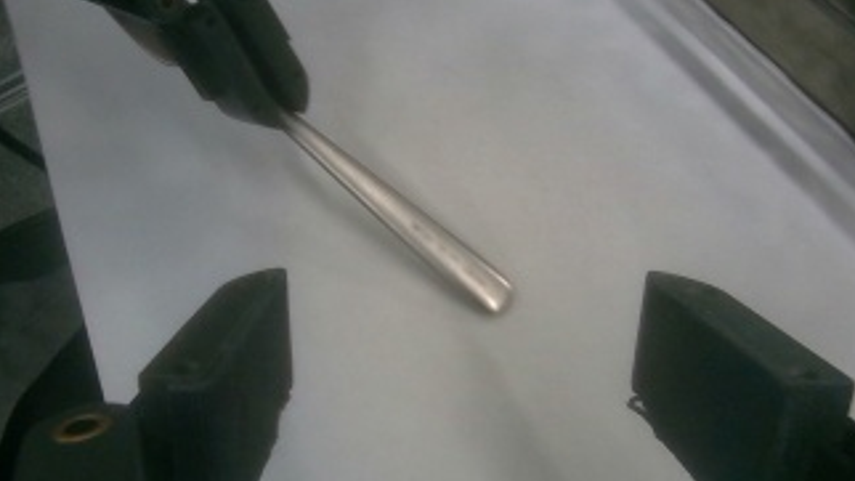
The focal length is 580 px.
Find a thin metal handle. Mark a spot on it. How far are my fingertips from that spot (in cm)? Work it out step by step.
Where the fingertips would meet: pixel (456, 302), depth ≈ 11.2 cm
Thin metal handle: pixel (418, 229), depth ≈ 19.4 cm
Ahead = object depth - fingertip depth = 19.4 - 11.2 = 8.2 cm
Right of the fingertips ≈ -0.6 cm
Down from the fingertips ≈ -2.0 cm
Distance = √(ahead² + right² + down²) = √(8.2² + (-0.6)² + (-2.0)²) = 8.5 cm
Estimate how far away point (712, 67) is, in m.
0.203
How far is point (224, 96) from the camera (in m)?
0.176
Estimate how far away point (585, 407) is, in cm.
16.6
